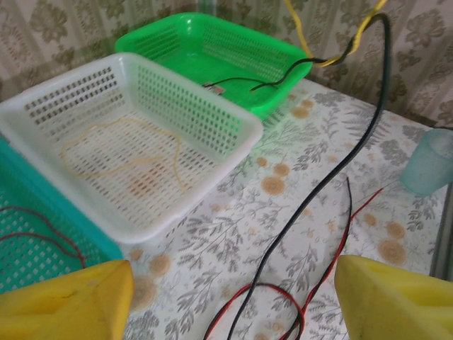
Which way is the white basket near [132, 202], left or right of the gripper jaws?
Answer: Left
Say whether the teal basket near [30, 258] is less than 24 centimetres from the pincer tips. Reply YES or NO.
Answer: NO
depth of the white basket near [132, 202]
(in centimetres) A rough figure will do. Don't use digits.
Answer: Forty-three centimetres
